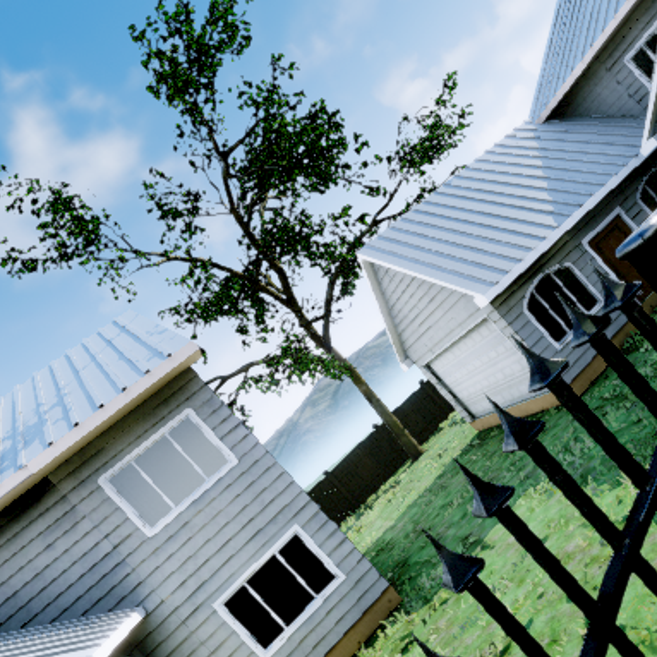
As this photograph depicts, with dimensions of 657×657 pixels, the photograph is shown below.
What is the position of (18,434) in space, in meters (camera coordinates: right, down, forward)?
(-5.73, 2.08, 11.07)

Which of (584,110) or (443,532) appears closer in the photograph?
(443,532)

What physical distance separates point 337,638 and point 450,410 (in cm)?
1705

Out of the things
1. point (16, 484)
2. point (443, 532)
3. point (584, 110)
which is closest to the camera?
point (16, 484)

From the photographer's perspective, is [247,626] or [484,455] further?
[484,455]

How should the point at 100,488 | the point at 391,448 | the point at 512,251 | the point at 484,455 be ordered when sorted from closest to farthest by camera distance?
the point at 100,488
the point at 512,251
the point at 484,455
the point at 391,448

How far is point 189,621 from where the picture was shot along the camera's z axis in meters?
9.57

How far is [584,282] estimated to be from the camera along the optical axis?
13171mm

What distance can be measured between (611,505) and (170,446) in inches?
302

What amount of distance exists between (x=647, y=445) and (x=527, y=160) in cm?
1085

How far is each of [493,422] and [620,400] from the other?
6.60 metres

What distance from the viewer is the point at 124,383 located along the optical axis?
10464mm

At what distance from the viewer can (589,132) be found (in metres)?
15.9

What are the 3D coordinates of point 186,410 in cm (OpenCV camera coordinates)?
(-259, 161, 1069)

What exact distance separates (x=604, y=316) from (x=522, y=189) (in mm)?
14604

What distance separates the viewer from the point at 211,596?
975 cm

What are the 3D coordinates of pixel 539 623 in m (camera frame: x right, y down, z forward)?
(2.57, 3.60, 6.07)

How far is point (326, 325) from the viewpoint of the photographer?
2317 centimetres

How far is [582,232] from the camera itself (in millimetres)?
13618

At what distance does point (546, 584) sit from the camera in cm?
668

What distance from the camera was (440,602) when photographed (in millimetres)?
8787

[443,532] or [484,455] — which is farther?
[484,455]

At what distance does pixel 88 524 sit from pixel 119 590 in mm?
1271
